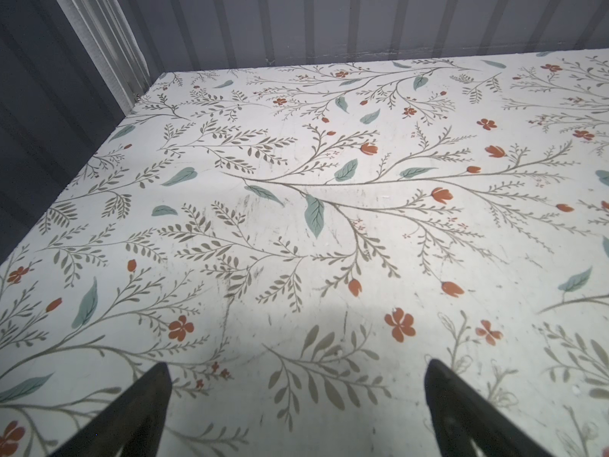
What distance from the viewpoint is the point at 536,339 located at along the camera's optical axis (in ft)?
0.456

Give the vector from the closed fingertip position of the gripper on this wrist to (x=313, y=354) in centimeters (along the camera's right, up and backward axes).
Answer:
(0.8, -1.4, -4.5)

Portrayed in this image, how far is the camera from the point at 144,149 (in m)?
0.262

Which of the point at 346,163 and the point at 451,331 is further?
the point at 346,163

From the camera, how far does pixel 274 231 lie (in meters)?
0.190

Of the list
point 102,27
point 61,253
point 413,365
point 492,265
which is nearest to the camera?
point 413,365

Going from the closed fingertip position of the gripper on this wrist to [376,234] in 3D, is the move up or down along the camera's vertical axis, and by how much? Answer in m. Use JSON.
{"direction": "up", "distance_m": 0.046}

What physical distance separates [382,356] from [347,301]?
1.29 inches

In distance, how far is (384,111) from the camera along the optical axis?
273 mm

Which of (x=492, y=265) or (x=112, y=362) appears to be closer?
(x=112, y=362)

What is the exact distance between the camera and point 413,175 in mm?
215

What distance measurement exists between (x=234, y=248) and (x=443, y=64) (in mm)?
334

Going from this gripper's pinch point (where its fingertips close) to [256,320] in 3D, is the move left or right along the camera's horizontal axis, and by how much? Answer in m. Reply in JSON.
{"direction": "left", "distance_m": 0.026}

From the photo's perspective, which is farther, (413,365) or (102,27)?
(102,27)

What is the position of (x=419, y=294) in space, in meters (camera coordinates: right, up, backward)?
(0.069, -0.037, -0.157)

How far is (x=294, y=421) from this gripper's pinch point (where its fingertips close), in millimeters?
46

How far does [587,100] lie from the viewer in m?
0.259

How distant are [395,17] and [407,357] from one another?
1.191ft

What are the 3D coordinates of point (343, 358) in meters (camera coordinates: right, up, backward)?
(0.021, -0.065, -0.138)

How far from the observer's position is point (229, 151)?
0.825 feet

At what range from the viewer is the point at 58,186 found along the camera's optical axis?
0.287 metres

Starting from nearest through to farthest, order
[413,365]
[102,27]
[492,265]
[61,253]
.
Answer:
[413,365]
[492,265]
[61,253]
[102,27]

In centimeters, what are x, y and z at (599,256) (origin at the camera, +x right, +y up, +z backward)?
(18.2, -1.6, -16.4)

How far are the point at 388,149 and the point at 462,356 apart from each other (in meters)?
0.164

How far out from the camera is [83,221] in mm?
208

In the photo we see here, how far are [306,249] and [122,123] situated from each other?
0.919 ft

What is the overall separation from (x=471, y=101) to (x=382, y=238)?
0.652 ft
